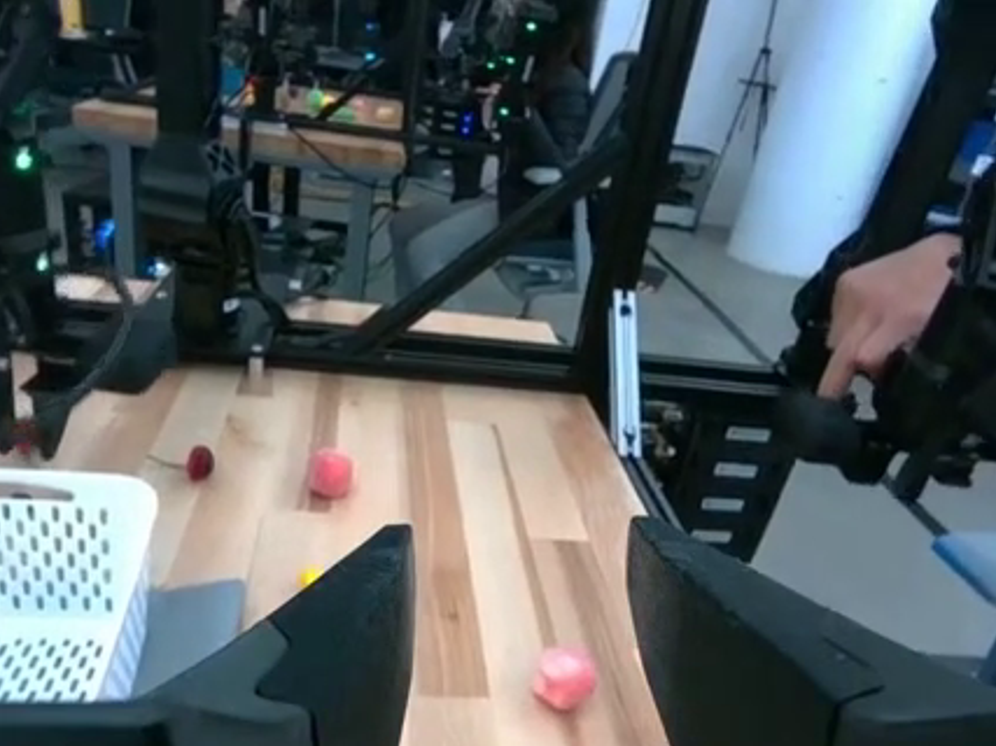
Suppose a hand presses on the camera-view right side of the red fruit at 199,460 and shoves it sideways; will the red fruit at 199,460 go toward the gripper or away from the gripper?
Away from the gripper

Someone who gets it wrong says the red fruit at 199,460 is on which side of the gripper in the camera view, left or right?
Right

